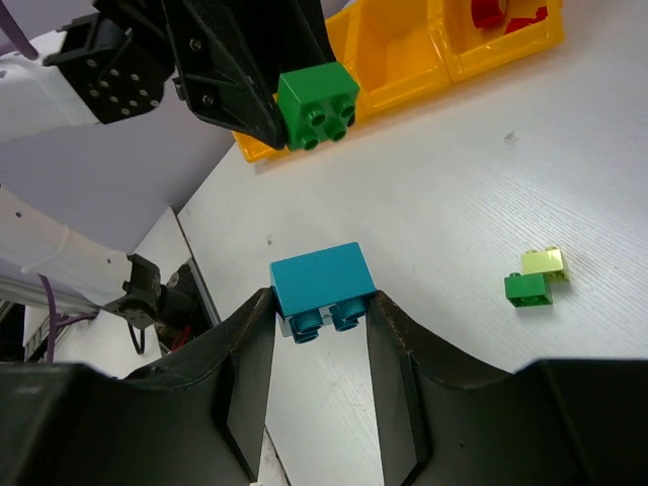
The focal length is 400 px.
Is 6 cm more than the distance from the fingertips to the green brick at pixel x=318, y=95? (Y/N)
N

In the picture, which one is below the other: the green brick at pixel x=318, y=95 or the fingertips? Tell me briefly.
In the picture, the fingertips are below the green brick at pixel x=318, y=95.

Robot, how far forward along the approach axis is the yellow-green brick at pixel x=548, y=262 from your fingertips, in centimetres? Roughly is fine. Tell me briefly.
Still 12 cm.

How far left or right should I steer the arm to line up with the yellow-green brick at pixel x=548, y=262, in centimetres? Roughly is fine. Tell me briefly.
Approximately 19 cm to the right.

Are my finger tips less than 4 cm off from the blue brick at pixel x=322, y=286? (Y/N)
Y

